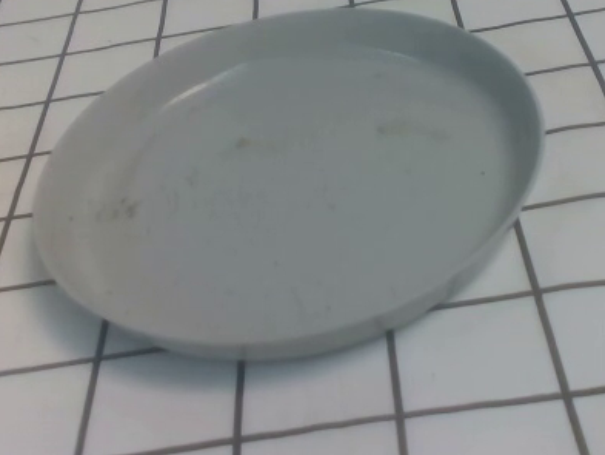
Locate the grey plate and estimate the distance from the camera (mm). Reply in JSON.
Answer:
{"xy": [293, 176], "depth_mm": 363}

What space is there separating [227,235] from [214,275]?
20 mm

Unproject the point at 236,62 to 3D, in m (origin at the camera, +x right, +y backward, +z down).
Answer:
(-0.030, -0.420, -0.074)

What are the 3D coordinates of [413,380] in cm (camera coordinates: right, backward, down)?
(3.4, -28.4, 4.6)

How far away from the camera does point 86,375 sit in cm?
31.2

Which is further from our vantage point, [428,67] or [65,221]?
[428,67]

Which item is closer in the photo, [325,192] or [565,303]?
[565,303]

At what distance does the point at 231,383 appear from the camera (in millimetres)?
298

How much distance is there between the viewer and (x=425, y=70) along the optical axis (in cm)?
39.4

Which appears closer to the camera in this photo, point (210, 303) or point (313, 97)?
point (210, 303)

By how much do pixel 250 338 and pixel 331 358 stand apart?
28 millimetres

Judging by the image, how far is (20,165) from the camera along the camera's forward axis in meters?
0.408

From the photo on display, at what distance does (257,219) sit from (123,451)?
99mm

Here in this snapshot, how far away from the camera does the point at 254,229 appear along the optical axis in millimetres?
345

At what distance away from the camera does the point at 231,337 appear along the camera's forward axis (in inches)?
12.13

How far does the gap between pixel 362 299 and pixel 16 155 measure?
0.187 m

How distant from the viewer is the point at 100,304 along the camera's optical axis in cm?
32.4

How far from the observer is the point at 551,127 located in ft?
1.175
